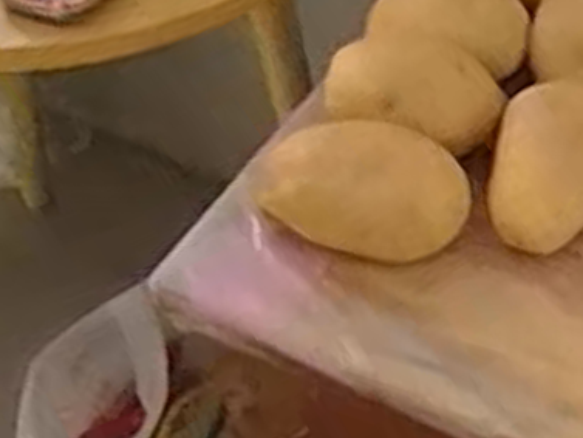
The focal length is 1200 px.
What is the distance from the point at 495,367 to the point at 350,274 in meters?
0.076

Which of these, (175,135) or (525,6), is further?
(175,135)

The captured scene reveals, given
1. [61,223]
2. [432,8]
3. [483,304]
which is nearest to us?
[483,304]

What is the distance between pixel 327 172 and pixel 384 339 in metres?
0.074

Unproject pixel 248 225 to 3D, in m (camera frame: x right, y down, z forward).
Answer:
(-0.019, 0.003, 0.535)

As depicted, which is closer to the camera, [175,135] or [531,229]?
[531,229]

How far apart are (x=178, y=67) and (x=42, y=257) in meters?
0.248

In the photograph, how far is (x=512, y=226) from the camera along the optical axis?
524 mm

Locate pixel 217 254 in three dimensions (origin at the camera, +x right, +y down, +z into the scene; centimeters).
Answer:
(-3.3, 1.6, 53.7)

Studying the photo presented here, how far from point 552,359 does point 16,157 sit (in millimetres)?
859

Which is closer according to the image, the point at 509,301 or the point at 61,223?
the point at 509,301

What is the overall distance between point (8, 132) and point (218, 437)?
429mm

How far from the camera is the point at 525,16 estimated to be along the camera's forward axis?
24.03 inches

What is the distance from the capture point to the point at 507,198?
0.524m

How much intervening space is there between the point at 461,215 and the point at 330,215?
5.7cm

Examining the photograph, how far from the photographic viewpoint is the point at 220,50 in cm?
120.1

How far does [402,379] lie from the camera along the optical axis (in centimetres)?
48.8

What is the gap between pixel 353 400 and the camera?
1.671 feet

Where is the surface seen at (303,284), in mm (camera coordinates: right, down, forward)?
(5, 28, 514)

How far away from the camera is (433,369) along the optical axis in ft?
1.599

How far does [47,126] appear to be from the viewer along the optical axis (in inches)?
50.34

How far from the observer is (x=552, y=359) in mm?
491

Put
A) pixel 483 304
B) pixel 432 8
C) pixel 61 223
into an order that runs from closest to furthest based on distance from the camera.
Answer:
pixel 483 304 < pixel 432 8 < pixel 61 223
